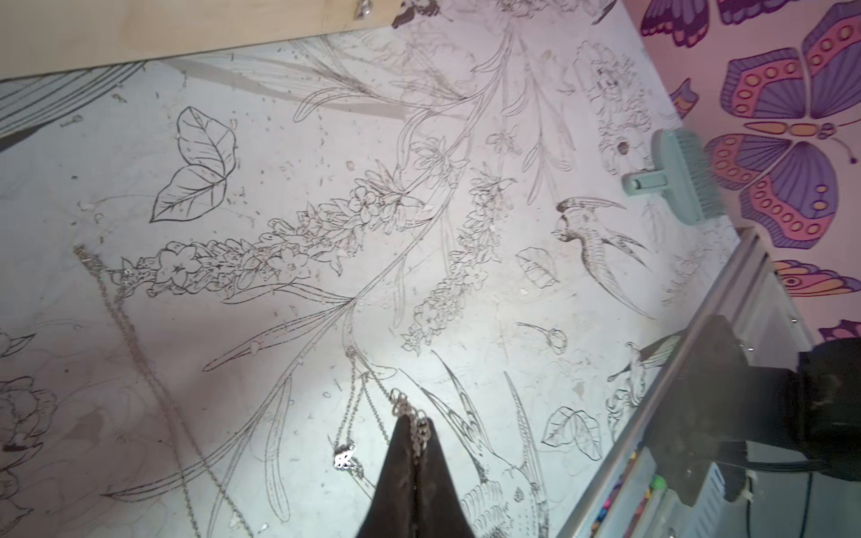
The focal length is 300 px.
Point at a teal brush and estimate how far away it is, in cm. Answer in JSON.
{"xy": [676, 176], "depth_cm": 37.9}
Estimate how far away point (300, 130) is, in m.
0.197
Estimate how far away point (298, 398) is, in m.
0.168
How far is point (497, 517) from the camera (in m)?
0.203
